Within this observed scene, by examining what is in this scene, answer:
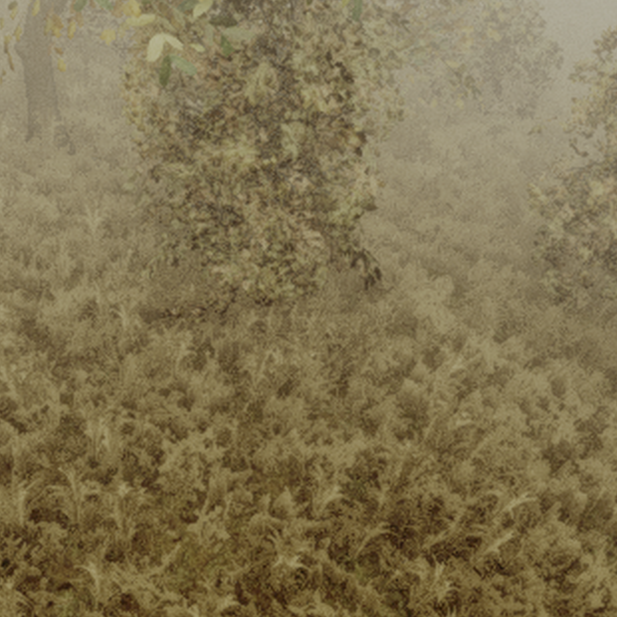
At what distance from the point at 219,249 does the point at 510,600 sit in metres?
4.00

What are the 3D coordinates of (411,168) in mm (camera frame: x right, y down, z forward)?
(1548, -2194, 10561)

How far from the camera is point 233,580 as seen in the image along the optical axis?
5.25m

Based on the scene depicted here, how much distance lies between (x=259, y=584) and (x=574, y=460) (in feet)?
12.3

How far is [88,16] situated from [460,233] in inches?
276

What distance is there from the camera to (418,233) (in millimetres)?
9684

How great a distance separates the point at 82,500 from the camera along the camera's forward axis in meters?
4.95

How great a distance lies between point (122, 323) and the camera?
6475 mm

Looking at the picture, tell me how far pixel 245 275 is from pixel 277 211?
0.79 m

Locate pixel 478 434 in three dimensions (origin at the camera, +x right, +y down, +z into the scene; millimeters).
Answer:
(1680, 1307, 6685)

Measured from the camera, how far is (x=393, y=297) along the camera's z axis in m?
8.21

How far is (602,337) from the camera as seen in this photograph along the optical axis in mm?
7969

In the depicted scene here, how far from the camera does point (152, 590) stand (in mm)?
4596

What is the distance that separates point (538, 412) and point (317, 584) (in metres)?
3.36

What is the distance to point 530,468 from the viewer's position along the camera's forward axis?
253 inches

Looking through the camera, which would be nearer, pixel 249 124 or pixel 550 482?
pixel 249 124

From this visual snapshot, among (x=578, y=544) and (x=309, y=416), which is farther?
(x=309, y=416)

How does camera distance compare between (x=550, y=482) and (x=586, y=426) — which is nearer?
(x=550, y=482)

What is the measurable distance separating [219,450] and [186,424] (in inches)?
22.3

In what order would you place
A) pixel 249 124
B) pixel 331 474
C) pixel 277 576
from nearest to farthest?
pixel 277 576 → pixel 249 124 → pixel 331 474

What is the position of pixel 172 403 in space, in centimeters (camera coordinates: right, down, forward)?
(-141, 97, 628)

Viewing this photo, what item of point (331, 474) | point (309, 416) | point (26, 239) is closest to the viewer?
point (331, 474)

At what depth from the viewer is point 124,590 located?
458 cm
